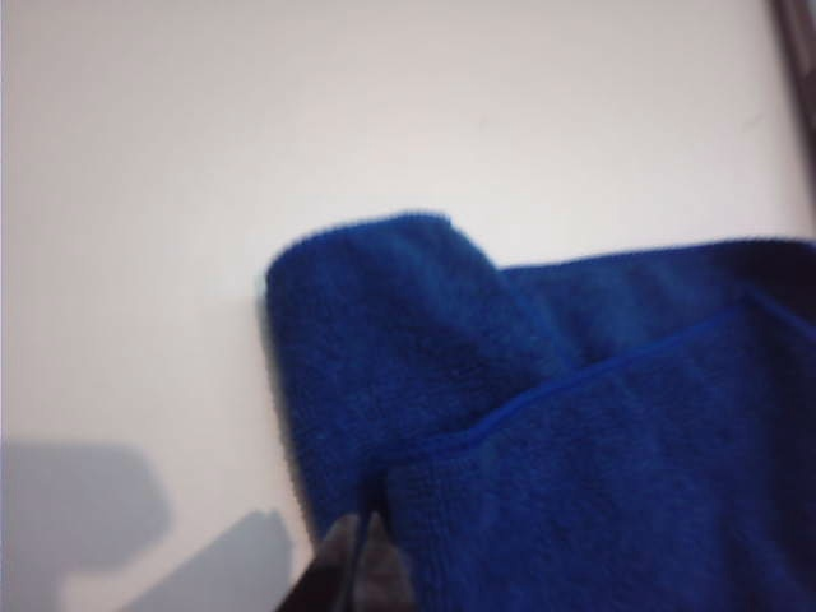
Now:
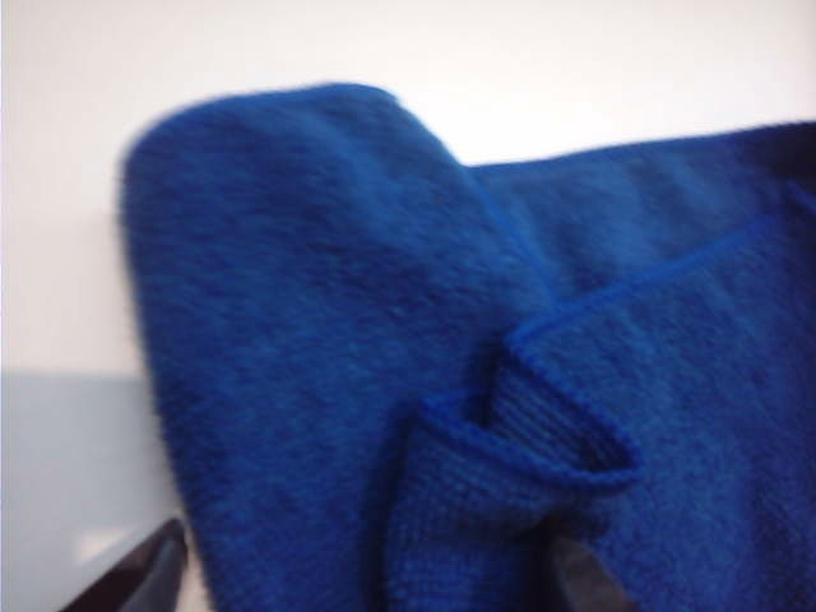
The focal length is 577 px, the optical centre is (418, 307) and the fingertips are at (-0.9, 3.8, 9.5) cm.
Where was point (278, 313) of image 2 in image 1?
[374, 372]
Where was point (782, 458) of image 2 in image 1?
[745, 496]
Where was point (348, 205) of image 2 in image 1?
[422, 298]
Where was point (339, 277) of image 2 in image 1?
[415, 348]
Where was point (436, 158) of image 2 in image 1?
[479, 265]
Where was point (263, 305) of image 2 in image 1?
[364, 366]
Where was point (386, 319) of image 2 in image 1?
[447, 379]
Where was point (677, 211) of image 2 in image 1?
[662, 303]
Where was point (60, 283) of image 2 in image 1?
[227, 349]
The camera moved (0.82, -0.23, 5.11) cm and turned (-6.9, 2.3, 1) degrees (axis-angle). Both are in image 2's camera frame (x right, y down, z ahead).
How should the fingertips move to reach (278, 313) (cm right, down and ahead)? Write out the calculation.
Match in image 1: (374, 372)
Lens distortion: small
Corrected for the turn = (374, 372) rotated by (6.9, -2.3, -1) degrees = (351, 303)
Parallax in x = 351 - 278 = 73 px
Pixels from centre = 351 - 418 = -67 px
Depth = (focal length * move right - pixels from centre * move ahead) / parallax = (577 * 0.82 - (-67) * 5.11) / 73 = (473.14 - (-342.37)) / 73 = 815.51 / 73 = 11.2 cm
Right of the camera = (x - centre x) * depth / focal length = (278 - 418) * 11.2 / 577 = -2.7 cm
Down from the camera = (y - centre y) * depth / focal length = (313 - 307) * 11.2 / 577 = 0.1 cm
From the fingertips = (right, down, depth) - fingertips = (-2.7, 0.1, 11.2) - (-0.9, 3.8, 9.5) = (-1.8, -3.7, 1.7) cm
Would the fingertips close on that exact spot? no
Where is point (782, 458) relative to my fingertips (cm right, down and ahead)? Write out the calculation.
Match in image 1: (745, 496)
Lens distortion: small
Corrected for the turn = (745, 496) rotated by (6.9, -2.3, -1) degrees = (708, 413)
Parallax in x = 708 - 782 = -74 px
Pixels from centre = 708 - 418 = 290 px
Depth = (focal length * move right - pixels from centre * move ahead) / parallax = (577 * 0.82 - 290 * 5.11) / (-74) = (473.14 - 1481.9) / (-74) = -1008.76 / (-74) = 13.6 cm
Right of the camera = (x - centre x) * depth / focal length = (782 - 418) * 13.6 / 577 = 8.6 cm
Down from the camera = (y - centre y) * depth / focal length = (458 - 307) * 13.6 / 577 = 3.6 cm
From the fingertips = (right, down, depth) - fingertips = (8.6, 3.6, 13.6) - (-0.9, 3.8, 9.5) = (9.5, -0.2, 4.1) cm
Would the fingertips close on that exact spot? no
